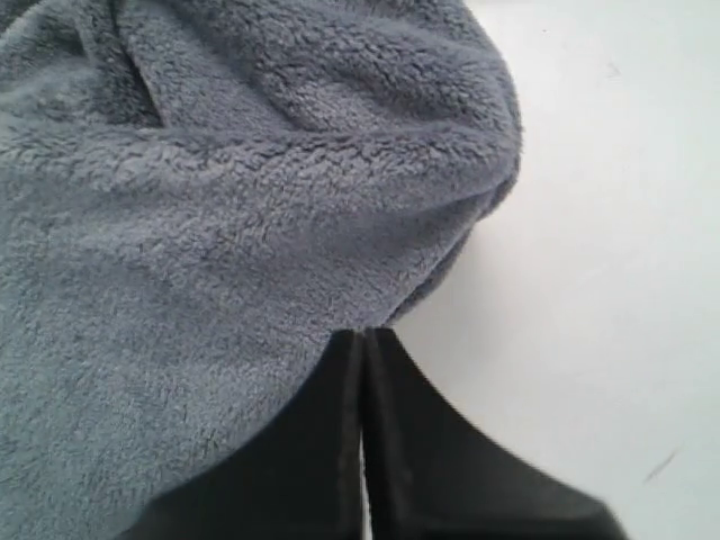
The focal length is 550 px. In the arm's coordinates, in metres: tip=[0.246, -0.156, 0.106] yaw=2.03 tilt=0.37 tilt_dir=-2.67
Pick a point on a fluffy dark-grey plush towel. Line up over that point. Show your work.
Fluffy dark-grey plush towel: at (241, 179)
Going straight down, the gripper lands at: (362, 318)
Offset right in the image: about -0.032 m
Offset up in the image: about 0.049 m
Image right, in the arm's axes = (cos(yaw), sin(yaw)) = (cos(2.03), sin(2.03)) = (-0.443, 0.896)
Image up, in the arm's axes = (-sin(yaw), cos(yaw)) = (-0.896, -0.443)
Move = offset right * image right + offset up * image up = -0.032 * (-0.443, 0.896) + 0.049 * (-0.896, -0.443) = (-0.030, -0.050) m
Goal = tip + move = (0.246, -0.156) + (-0.030, -0.050) = (0.216, -0.206) m
Length of the move = sqrt((-0.030)^2 + (-0.050)^2) = 0.058 m
Lined up before moving (within 0.02 m)? 0.058 >= 0.02, so no
